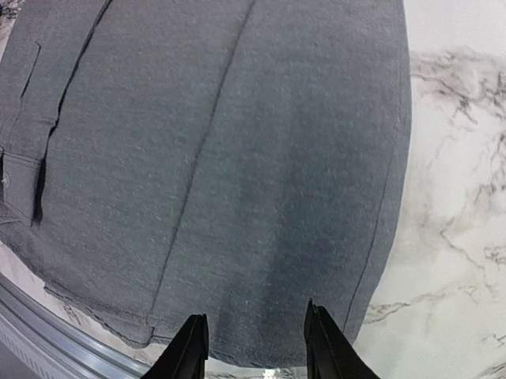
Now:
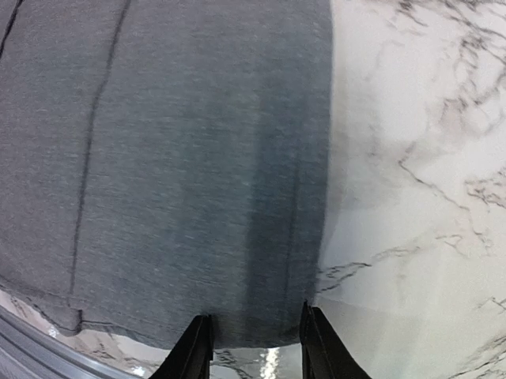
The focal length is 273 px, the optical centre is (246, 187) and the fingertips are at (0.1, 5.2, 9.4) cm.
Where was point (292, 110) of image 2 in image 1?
[374, 190]
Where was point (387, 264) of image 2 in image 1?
[421, 305]
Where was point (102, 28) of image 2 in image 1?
[205, 80]
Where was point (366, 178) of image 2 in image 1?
[416, 242]
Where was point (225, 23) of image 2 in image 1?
[326, 104]
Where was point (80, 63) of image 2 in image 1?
[181, 110]
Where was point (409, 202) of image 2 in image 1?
[443, 261]
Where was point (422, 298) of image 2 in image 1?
[442, 332]
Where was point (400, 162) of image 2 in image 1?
[441, 232]
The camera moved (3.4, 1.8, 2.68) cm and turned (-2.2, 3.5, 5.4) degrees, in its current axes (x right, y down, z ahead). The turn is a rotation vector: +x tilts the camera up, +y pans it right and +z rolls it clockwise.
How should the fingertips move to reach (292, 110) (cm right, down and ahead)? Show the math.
Same point in image 1: (374, 190)
Lens distortion: too large to triangulate
Depth ≈ 9.3 cm
Right of the camera ≈ 1.6 cm
Down from the camera ≈ -2.8 cm
From the fingertips = (right, down, depth) - fingertips = (1.6, -2.8, 9.3) - (0.1, 5.2, 9.4) = (1.5, -8.0, -0.1) cm
Between the fingers? no
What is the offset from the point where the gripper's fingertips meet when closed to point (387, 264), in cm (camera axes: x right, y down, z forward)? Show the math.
Same point in image 1: (421, 305)
Lens distortion: too large to triangulate
Depth ≈ 9.3 cm
Right of the camera ≈ 5.4 cm
Down from the camera ≈ 3.0 cm
From the fingertips = (right, down, depth) - fingertips = (5.4, 3.0, 9.3) - (0.1, 5.2, 9.4) = (5.3, -2.2, -0.1) cm
Between the fingers? no
